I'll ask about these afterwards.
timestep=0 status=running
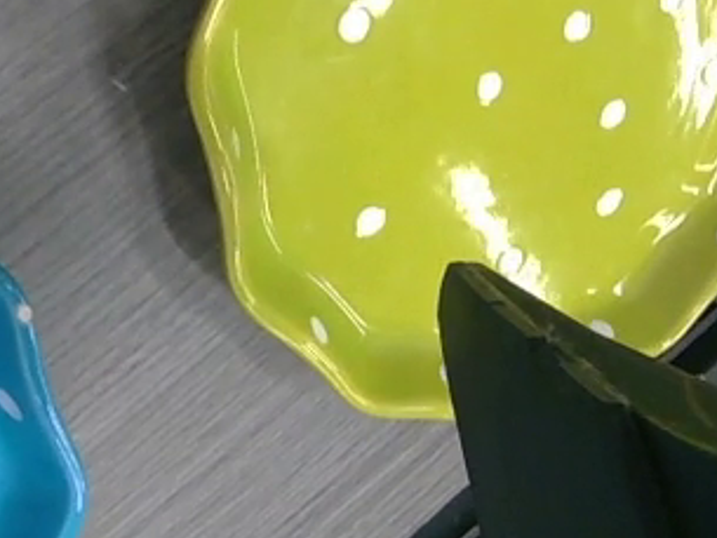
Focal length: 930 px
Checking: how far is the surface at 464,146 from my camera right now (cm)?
Approx. 23.0 cm.
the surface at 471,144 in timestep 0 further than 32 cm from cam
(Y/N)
N.
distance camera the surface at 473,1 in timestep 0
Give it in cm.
Approx. 21.3 cm.
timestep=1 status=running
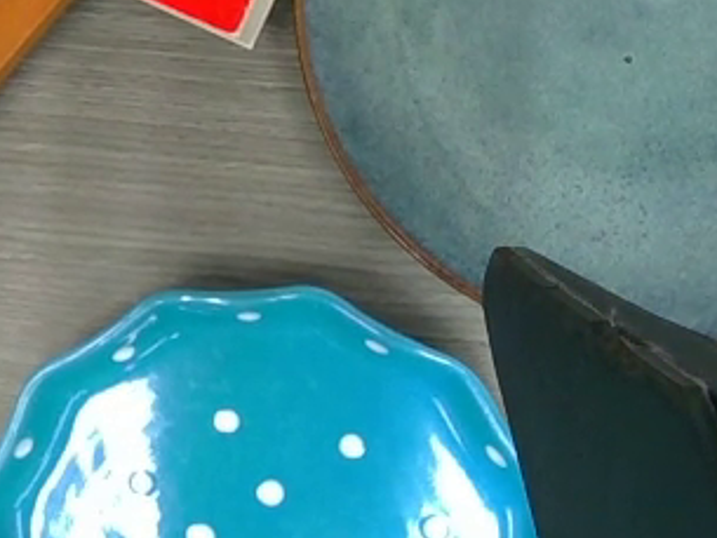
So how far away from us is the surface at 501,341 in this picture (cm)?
Approx. 15.0 cm.
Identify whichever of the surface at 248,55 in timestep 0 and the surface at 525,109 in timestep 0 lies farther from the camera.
The surface at 525,109 in timestep 0.
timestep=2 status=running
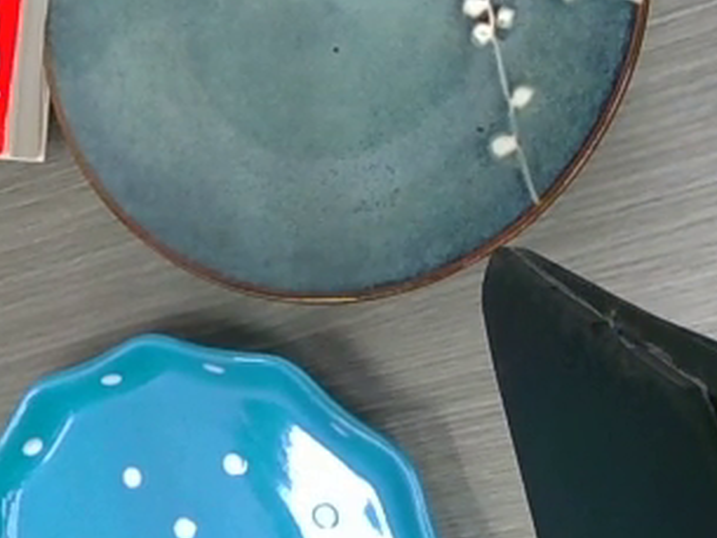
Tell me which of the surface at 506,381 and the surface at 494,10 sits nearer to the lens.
The surface at 506,381.
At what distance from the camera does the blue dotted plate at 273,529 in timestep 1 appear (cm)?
Approx. 31.3 cm.
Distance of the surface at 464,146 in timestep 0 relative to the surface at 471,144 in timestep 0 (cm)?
Approx. 0.2 cm.
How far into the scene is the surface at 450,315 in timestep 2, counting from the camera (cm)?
Approx. 32.3 cm.
